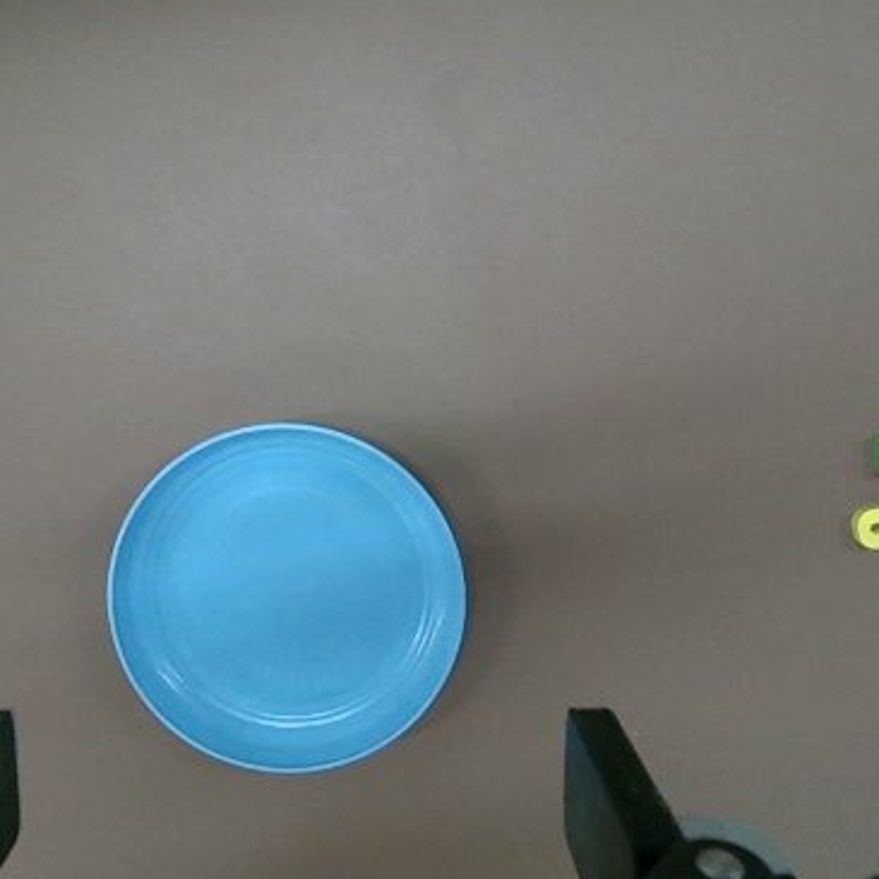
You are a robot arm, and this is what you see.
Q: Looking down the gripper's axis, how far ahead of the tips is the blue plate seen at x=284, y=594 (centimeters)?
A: approx. 36.0 cm
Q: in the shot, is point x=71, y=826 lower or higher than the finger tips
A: lower
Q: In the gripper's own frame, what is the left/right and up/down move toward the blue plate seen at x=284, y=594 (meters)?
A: 0.030 m to the left and 0.095 m down
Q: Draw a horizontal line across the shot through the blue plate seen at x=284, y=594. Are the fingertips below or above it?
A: below
